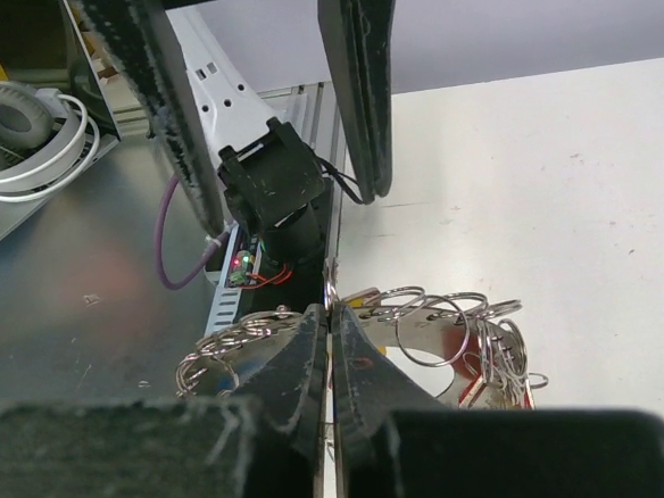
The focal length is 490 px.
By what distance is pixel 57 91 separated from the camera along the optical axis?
72.8 cm

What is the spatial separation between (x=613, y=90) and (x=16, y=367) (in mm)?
734

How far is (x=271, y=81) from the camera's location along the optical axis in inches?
29.22

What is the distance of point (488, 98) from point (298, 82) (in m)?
0.283

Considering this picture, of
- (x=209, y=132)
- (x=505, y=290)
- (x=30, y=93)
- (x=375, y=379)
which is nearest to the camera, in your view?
(x=375, y=379)

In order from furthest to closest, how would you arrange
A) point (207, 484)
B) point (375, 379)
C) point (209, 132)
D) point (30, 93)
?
point (30, 93) → point (209, 132) → point (375, 379) → point (207, 484)

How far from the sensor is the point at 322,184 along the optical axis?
17.22 inches

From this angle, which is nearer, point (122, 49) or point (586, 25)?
point (122, 49)

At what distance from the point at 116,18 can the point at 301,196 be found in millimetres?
324

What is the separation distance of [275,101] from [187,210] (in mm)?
222

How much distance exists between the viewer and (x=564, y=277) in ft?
1.427

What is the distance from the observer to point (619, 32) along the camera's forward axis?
64.8 cm

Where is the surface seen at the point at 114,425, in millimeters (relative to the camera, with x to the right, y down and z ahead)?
(-14, 12, 32)

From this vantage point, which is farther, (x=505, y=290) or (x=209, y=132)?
(x=505, y=290)

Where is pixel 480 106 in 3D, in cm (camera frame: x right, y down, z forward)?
(18.4, -17.7, 60.9)

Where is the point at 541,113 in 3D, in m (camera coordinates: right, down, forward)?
(0.248, -0.160, 0.578)

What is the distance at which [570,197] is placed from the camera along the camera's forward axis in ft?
1.609

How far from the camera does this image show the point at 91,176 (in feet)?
2.265

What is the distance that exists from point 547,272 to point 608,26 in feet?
1.340

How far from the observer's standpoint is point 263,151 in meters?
0.413

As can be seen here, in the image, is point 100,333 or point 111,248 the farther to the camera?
point 111,248

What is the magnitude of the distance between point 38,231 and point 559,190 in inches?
25.04

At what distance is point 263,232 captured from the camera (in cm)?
46.3
